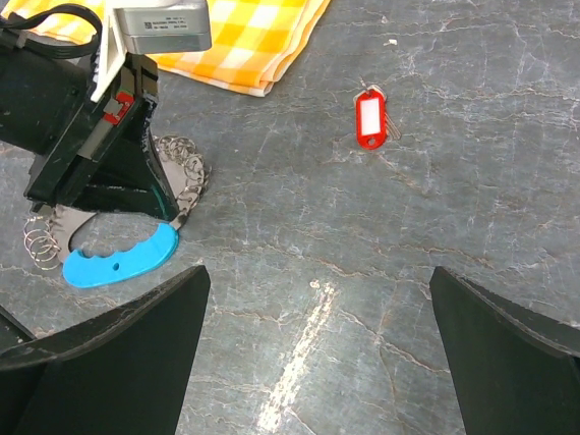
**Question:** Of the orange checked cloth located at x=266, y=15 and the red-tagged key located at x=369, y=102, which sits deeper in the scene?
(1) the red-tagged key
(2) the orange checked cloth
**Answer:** 2

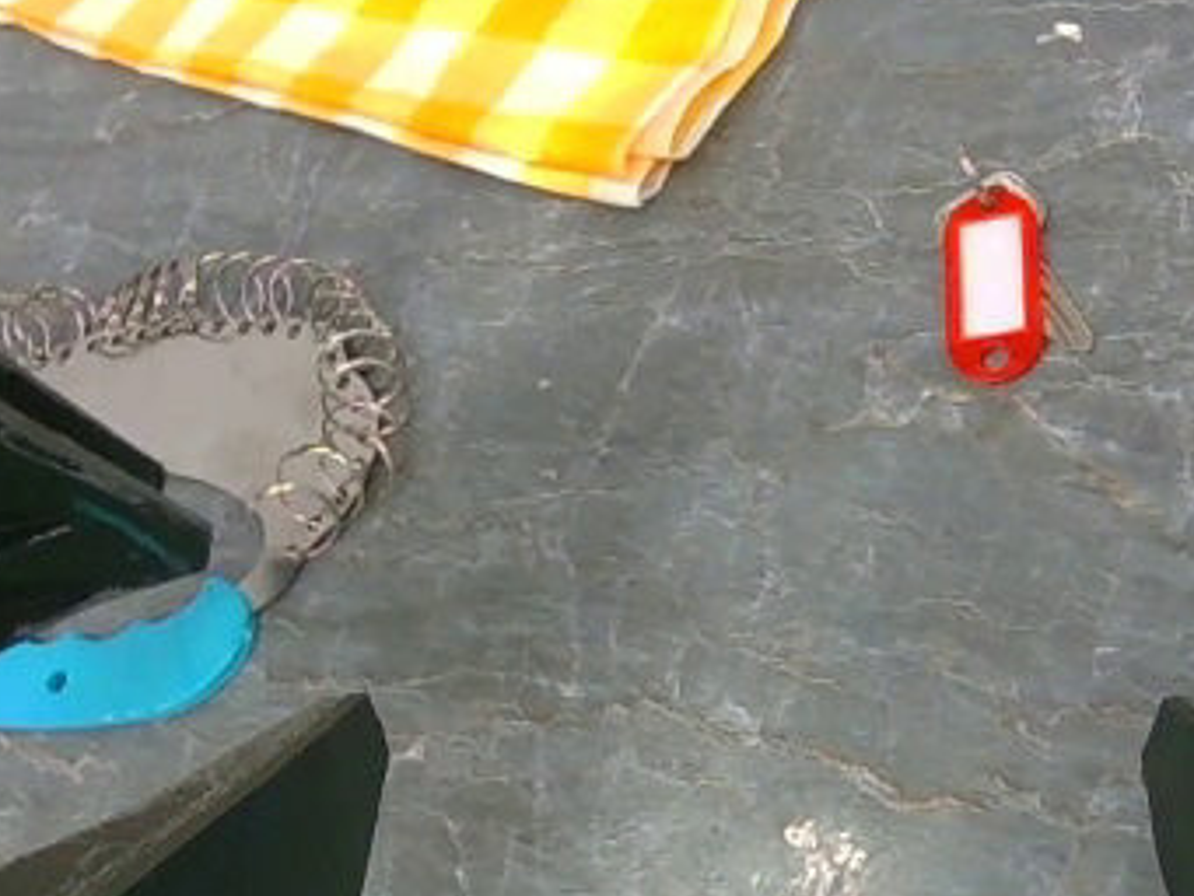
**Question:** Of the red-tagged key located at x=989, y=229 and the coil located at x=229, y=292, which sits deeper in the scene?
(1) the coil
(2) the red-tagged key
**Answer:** 1

